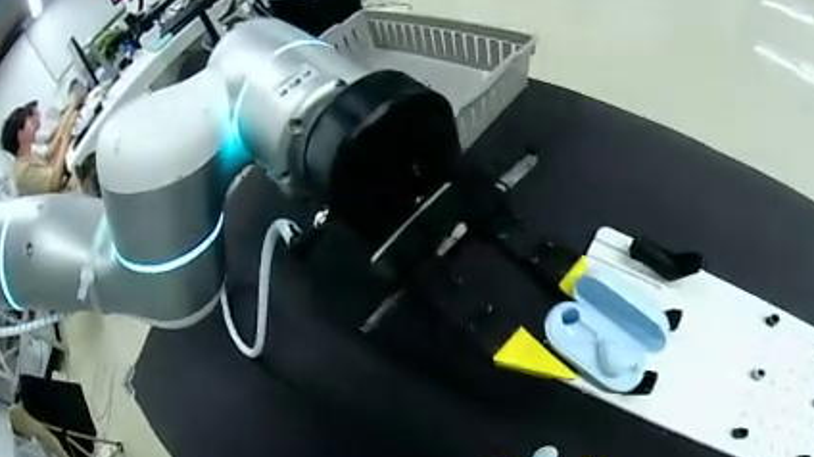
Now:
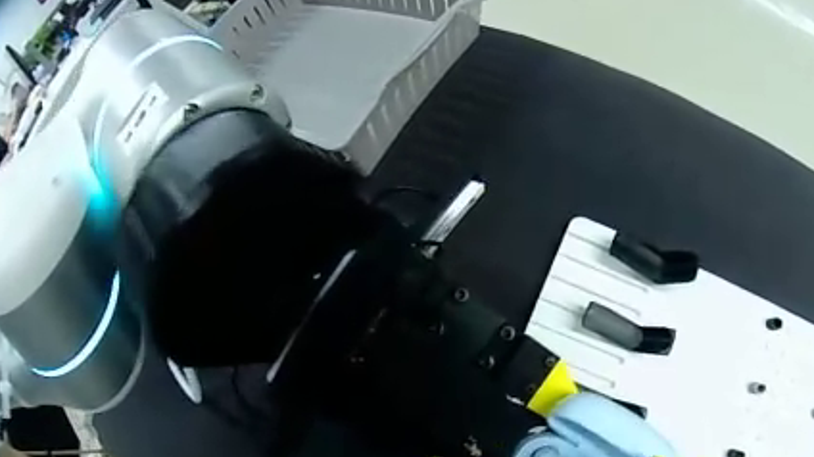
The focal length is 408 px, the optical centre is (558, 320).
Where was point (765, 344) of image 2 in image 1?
[764, 337]
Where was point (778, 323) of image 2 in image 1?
[776, 320]
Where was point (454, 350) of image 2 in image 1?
[508, 253]
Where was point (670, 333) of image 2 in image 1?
[677, 313]
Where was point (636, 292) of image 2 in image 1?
[650, 288]
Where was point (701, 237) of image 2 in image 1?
[707, 247]
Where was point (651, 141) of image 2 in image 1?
[666, 173]
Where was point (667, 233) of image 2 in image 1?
[677, 242]
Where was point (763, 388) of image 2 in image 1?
[763, 374]
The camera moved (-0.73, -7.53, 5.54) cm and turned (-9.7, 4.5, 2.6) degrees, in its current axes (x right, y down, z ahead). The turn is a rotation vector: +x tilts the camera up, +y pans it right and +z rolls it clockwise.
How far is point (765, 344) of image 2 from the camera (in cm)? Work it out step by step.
In image 1: (764, 337)
Lens distortion: too large to triangulate
Depth: about 32.2 cm
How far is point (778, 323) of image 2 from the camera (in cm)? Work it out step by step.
In image 1: (776, 320)
Lens distortion: too large to triangulate
Depth: about 32.0 cm
